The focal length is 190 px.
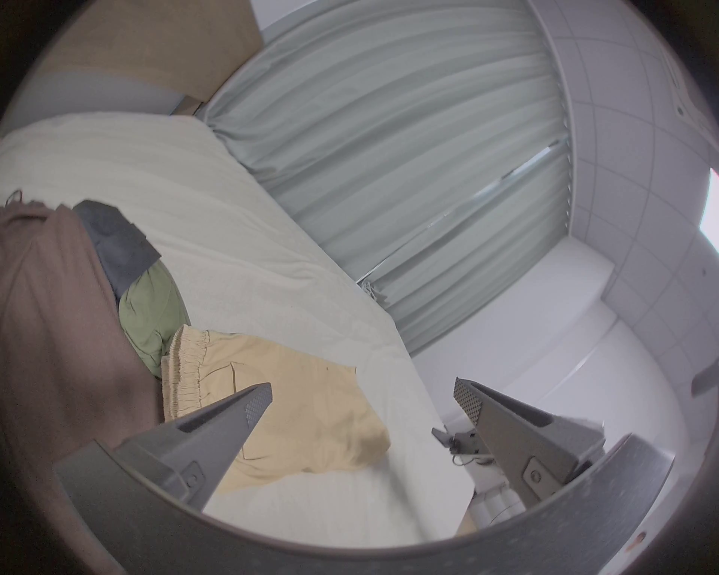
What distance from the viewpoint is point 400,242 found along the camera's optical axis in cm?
133.0

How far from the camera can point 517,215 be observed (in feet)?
4.50

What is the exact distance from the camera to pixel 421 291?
169.9cm

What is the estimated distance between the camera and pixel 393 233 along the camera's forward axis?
127.5 cm

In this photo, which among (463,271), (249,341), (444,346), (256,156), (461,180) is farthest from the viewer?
(444,346)

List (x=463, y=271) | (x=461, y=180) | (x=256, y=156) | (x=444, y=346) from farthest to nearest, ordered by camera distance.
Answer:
(x=444, y=346), (x=463, y=271), (x=461, y=180), (x=256, y=156)

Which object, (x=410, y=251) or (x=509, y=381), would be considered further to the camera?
(x=509, y=381)

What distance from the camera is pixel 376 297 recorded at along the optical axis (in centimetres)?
158.6

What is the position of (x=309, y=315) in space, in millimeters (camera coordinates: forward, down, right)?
(565, 81, -147)

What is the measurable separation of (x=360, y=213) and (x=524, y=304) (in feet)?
6.85

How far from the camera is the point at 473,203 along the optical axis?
1.24 meters

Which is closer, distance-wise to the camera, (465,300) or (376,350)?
(376,350)

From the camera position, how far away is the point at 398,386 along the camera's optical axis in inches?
31.37

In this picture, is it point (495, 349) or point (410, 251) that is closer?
point (410, 251)

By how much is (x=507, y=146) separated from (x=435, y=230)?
0.88m

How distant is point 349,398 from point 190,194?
25.13 inches

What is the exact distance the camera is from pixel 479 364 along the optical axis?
1.84 m

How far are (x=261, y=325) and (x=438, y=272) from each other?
58.79 inches

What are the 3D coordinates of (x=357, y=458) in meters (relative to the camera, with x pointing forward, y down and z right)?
(0.305, 0.336, -0.003)

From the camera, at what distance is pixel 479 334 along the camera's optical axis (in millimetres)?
1966

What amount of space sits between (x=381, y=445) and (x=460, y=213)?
1444 millimetres

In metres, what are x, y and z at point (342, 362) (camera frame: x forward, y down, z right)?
(0.553, 0.220, -0.049)

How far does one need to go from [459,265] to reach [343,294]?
1172 mm
